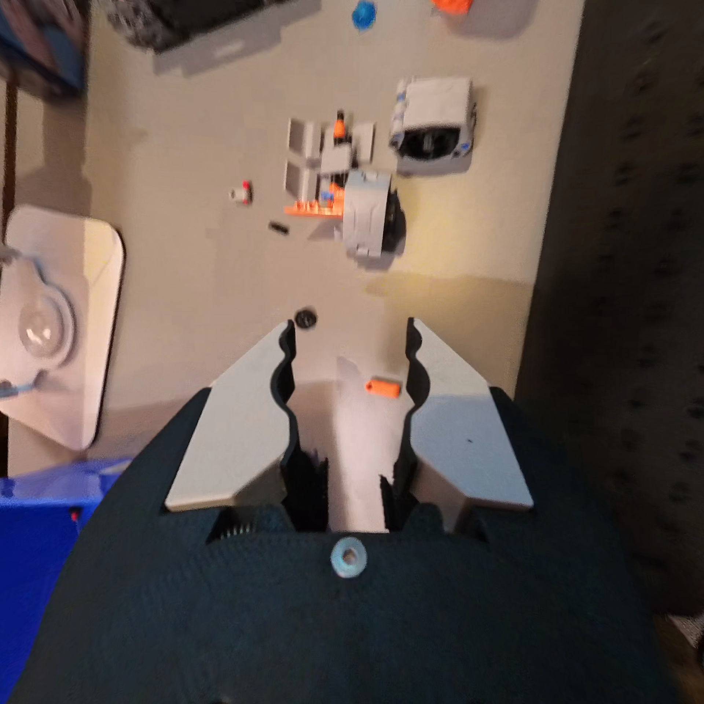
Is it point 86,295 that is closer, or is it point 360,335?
point 360,335

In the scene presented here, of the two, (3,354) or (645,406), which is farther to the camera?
(3,354)

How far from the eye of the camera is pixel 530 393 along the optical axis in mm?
169

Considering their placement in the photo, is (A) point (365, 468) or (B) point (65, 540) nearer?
(A) point (365, 468)

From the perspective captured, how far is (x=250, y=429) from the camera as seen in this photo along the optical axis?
77mm

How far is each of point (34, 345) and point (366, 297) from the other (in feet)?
1.12

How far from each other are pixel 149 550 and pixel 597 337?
196 millimetres

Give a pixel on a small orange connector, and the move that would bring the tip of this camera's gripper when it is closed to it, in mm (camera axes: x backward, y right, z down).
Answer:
(382,388), offset (-47, 21, 40)

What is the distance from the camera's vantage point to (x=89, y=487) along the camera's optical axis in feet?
0.57

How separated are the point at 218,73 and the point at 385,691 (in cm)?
34.6

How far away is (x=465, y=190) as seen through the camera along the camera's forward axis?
0.610 feet

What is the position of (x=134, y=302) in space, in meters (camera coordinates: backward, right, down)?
(-0.271, -0.200, -0.045)

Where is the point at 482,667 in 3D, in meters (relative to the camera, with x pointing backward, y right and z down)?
(-0.038, 0.017, 0.041)

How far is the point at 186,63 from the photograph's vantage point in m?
0.24

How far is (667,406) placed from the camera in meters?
0.14

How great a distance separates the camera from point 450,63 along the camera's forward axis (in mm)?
185

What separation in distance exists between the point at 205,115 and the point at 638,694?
34.8cm

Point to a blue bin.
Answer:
(38, 533)

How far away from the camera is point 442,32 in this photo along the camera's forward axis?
0.607 ft
